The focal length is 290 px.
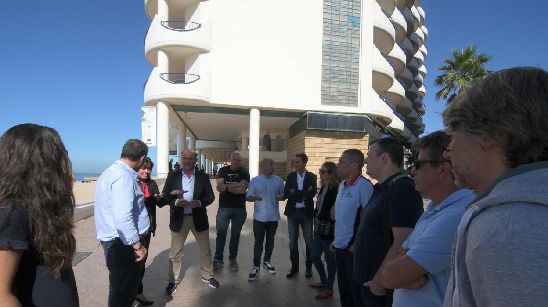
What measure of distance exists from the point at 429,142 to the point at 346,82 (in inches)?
800

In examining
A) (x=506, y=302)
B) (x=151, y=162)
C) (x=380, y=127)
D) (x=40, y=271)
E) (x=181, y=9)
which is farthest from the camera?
(x=380, y=127)

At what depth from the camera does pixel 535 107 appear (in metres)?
0.81

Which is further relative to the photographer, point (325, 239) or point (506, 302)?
point (325, 239)

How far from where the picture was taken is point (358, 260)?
89.0 inches

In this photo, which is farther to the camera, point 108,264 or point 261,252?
point 261,252

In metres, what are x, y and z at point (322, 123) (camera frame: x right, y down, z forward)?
(3.49, -2.18, 20.95)

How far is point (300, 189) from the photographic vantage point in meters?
4.81

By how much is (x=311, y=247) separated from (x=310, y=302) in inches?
37.6

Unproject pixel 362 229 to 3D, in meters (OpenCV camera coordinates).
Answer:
(0.69, 0.59, 2.24)

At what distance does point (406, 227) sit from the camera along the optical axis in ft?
6.32

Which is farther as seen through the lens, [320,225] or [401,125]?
[401,125]

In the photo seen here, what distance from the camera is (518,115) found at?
2.68 feet

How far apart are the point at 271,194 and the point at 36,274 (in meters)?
3.73

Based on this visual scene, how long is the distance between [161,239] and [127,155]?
424 centimetres

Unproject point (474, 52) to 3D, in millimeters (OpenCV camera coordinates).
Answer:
(13987, -7047, 20172)

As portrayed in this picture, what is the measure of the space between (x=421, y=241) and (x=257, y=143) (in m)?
20.0

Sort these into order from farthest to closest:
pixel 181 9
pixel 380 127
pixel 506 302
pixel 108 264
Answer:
pixel 380 127 > pixel 181 9 > pixel 108 264 > pixel 506 302

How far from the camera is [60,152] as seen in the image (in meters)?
1.59

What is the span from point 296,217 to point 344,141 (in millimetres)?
17817

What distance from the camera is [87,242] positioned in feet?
20.4

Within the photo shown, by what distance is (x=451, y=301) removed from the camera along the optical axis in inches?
36.6

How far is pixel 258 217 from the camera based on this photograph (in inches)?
190
